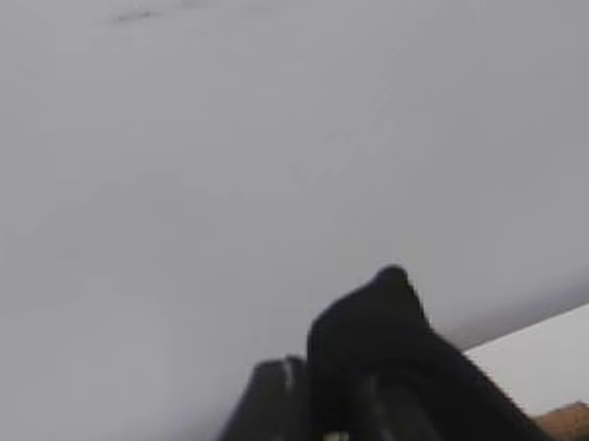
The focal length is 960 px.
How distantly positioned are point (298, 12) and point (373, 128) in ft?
0.275

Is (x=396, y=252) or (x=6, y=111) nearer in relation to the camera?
(x=6, y=111)

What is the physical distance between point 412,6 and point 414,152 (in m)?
0.086

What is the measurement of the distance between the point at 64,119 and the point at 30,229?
0.057 meters

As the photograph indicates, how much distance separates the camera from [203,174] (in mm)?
490

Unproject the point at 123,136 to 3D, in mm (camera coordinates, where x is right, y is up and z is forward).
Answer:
(-82, 40, 461)

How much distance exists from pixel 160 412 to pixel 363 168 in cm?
17.8

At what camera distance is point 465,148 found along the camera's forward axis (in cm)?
55.6

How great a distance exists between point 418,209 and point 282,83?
127mm

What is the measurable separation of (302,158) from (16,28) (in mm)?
163

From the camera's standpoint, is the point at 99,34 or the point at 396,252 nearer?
the point at 99,34

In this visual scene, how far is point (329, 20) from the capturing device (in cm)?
48.0

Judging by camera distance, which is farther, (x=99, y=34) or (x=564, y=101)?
(x=564, y=101)

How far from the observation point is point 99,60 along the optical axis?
438mm

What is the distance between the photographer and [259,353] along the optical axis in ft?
1.838

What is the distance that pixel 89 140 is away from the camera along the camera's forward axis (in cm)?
45.5

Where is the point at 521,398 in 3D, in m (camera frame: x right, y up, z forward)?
(0.131, -0.103, 0.563)

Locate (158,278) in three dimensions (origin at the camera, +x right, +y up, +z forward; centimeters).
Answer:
(-7.1, -3.0, 50.7)

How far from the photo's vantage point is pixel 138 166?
0.472m

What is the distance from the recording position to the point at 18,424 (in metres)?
0.510

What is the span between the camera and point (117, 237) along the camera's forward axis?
1.592ft
